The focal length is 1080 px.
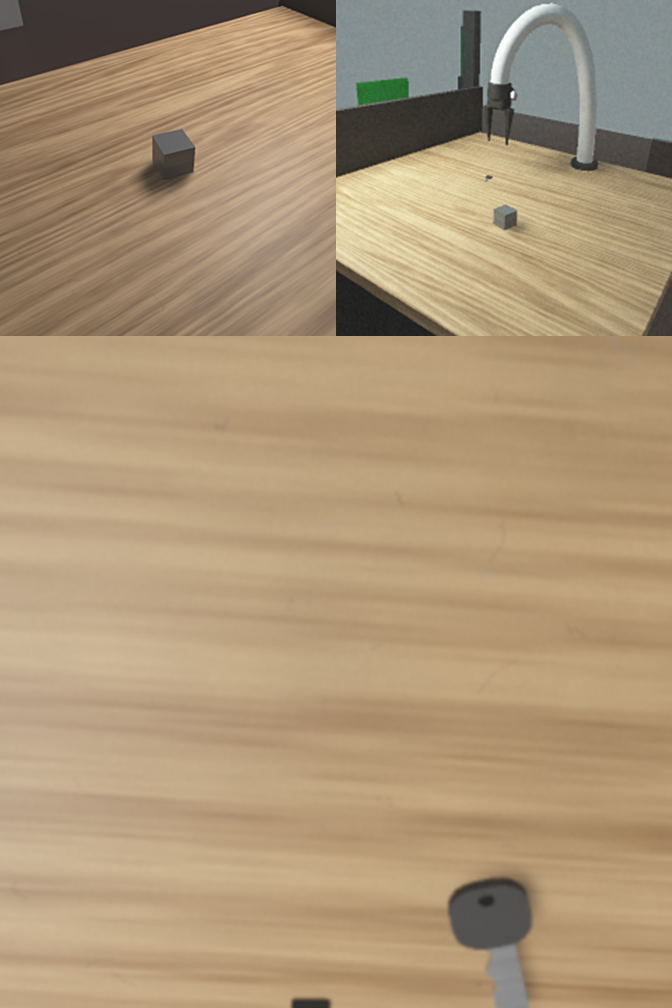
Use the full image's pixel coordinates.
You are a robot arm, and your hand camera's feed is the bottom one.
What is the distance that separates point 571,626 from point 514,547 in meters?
0.02

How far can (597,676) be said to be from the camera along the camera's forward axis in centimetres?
23.2

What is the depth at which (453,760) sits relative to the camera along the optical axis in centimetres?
24.2

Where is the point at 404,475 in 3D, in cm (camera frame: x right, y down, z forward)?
(1.3, -3.8, 21.0)

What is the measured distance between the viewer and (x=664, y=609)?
0.22 m

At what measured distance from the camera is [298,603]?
223 millimetres

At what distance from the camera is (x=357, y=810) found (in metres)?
0.25

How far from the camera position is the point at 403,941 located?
0.27 metres

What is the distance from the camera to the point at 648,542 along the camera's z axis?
217mm

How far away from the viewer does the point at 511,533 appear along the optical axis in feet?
0.71

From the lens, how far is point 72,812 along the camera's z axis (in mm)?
248

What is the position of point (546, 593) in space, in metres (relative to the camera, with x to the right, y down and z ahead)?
(0.043, -0.016, 0.222)

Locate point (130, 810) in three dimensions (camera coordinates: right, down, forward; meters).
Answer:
(-0.047, 0.032, 0.248)
